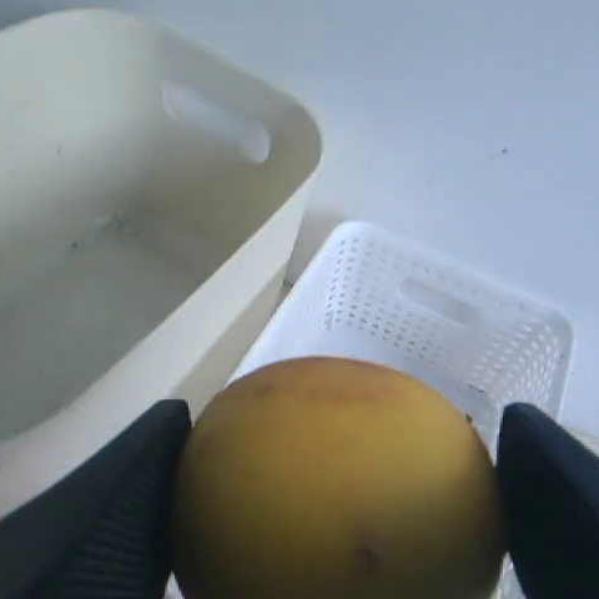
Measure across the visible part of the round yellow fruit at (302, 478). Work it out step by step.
True size ≈ 5.2 cm
Endpoints: (177, 478), (494, 478)
Size in the image = 494 − 177 = 317 px
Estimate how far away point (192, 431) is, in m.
0.107
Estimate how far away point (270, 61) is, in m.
0.334
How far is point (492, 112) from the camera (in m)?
0.295
